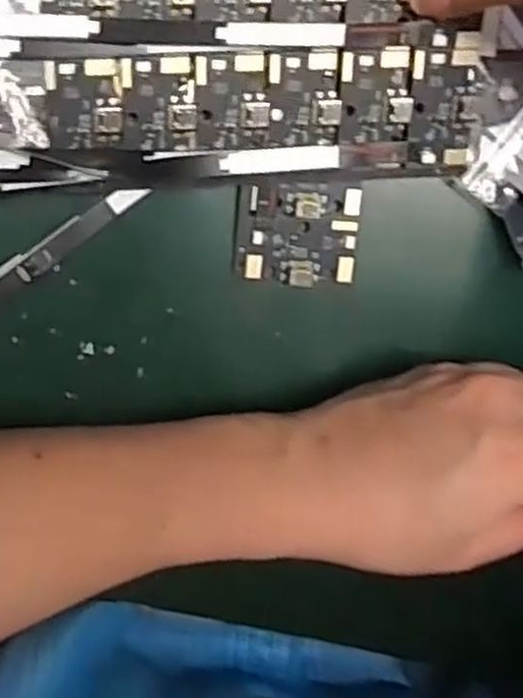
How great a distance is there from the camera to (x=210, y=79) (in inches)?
8.44

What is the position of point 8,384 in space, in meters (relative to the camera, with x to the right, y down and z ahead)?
(-0.083, 0.011, 0.237)

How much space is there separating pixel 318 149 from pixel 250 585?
21.9cm

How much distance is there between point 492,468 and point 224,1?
15.0 cm

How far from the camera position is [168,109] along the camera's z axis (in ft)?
0.707

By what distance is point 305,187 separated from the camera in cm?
23.8

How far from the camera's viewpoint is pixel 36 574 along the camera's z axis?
20.8 cm

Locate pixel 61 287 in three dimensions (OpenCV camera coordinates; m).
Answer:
(-0.064, -0.020, 0.232)

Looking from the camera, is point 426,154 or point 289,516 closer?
point 289,516

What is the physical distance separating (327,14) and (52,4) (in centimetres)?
8.1

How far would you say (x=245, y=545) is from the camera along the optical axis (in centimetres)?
21.4

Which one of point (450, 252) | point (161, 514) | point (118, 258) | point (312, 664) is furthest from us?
point (312, 664)

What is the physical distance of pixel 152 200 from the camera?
228 mm

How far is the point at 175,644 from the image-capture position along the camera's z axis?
27.6 centimetres

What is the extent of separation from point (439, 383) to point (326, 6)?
0.116 metres

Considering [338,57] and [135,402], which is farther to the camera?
[135,402]

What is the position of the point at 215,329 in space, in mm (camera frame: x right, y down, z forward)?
(-16, -7, 246)

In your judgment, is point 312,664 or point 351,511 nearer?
point 351,511

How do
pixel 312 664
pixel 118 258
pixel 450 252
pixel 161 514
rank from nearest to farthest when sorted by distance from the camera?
1. pixel 161 514
2. pixel 118 258
3. pixel 450 252
4. pixel 312 664

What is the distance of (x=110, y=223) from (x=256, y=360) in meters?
0.068

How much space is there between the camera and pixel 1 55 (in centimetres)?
19.4

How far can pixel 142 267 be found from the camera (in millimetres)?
235

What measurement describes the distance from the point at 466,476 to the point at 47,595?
120 millimetres
